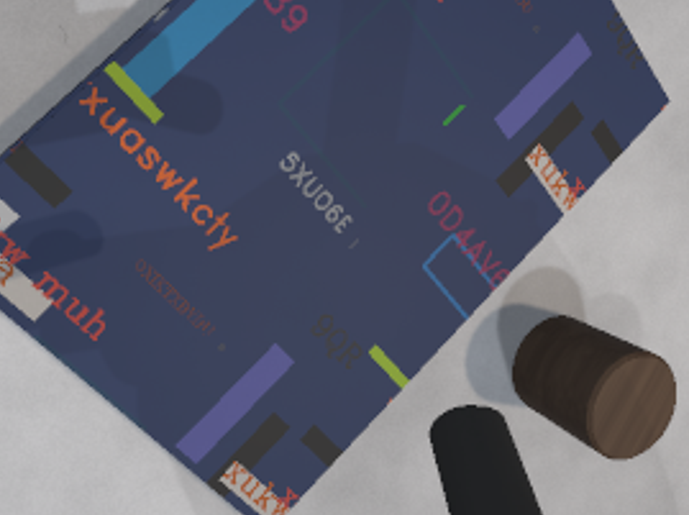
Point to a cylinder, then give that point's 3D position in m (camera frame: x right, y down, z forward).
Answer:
(595, 385), at (0.068, 0.035, 0.204)

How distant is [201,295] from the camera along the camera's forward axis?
17.3cm

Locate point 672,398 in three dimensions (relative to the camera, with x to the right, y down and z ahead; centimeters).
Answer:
(9.4, 4.0, 21.7)

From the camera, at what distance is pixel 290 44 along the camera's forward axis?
0.550 feet

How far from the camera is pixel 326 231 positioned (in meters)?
0.18

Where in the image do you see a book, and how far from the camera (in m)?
[316,149], 0.177 m

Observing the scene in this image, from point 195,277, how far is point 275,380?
0.121ft

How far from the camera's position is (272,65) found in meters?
0.17

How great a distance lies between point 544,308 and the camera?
0.23 m

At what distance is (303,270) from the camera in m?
0.18

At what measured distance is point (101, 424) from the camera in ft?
0.59

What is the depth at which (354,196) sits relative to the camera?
0.607 feet

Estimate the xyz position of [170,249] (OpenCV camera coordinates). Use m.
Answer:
(-0.043, -0.002, 0.167)
